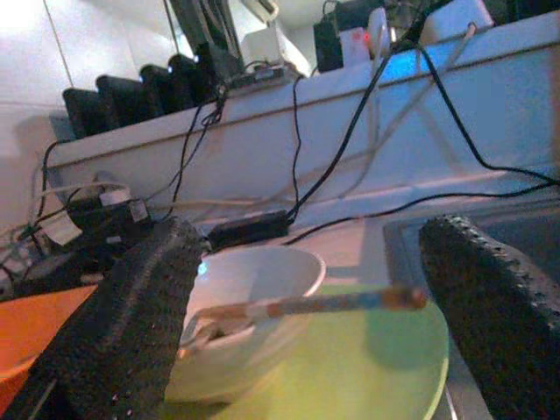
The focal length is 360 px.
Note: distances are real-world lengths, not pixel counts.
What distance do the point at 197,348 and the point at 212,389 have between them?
3.6 centimetres

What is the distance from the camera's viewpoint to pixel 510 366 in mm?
64

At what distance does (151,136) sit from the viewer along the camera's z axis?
2.086 ft

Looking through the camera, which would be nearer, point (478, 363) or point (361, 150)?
point (478, 363)

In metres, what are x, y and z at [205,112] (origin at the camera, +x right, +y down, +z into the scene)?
(-0.125, -0.163, 0.592)

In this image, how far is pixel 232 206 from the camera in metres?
0.63

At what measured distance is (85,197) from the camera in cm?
62.9

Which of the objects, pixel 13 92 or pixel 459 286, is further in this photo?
pixel 13 92

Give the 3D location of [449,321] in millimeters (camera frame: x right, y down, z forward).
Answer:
(42, 27, 86)

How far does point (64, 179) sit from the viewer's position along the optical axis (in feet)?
2.40

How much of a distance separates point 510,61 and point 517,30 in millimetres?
38

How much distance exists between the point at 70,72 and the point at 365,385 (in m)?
0.93

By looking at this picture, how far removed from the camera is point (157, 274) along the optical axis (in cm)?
7.5

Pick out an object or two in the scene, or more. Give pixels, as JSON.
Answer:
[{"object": "utensil", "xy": [334, 304]}]

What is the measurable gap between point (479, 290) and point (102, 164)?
0.74 metres

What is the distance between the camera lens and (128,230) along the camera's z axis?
605 mm

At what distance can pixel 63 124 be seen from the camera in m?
0.79

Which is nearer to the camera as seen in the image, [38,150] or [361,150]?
[361,150]
